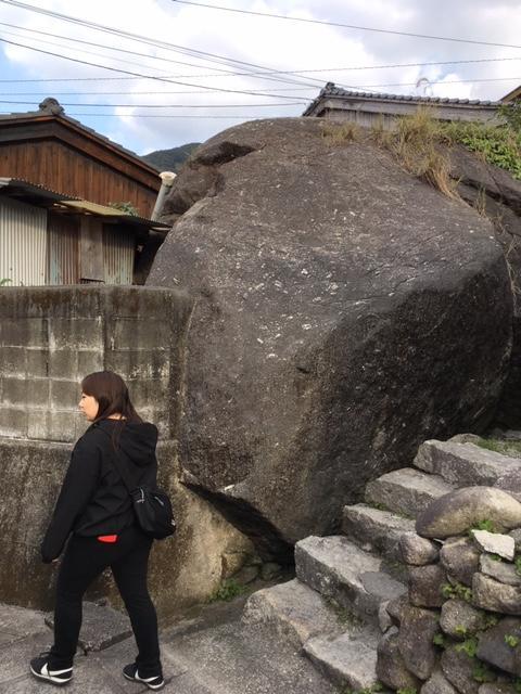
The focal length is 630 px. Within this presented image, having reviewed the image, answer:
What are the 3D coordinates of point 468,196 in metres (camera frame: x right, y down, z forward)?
(2.16, -1.56, 6.52)

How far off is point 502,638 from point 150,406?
3.17 m

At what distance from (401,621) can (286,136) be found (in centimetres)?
498

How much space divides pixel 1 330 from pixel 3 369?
334 mm

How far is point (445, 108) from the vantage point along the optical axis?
1077 centimetres

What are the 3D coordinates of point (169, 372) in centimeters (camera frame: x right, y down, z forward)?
(-76, 21, 526)

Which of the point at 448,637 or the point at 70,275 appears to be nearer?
the point at 448,637

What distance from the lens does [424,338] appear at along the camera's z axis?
17.1 feet

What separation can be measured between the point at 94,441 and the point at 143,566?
788 millimetres

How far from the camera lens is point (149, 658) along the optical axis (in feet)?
11.8

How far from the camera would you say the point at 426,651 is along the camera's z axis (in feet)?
10.6

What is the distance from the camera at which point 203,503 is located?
5348mm

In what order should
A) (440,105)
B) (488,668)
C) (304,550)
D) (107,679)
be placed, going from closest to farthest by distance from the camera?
(488,668) < (107,679) < (304,550) < (440,105)

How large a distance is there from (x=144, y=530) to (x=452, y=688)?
1.76 meters

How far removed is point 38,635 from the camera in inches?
172

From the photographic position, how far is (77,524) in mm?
3355

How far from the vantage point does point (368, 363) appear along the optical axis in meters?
4.98

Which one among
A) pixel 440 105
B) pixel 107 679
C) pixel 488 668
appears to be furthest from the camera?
pixel 440 105

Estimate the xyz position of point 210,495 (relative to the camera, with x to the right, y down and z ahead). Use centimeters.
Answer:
(-42, 123, 522)

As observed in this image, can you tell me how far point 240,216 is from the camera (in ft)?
18.9

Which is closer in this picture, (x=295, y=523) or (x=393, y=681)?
(x=393, y=681)

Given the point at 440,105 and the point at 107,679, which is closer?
the point at 107,679

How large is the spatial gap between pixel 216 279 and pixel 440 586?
3062mm
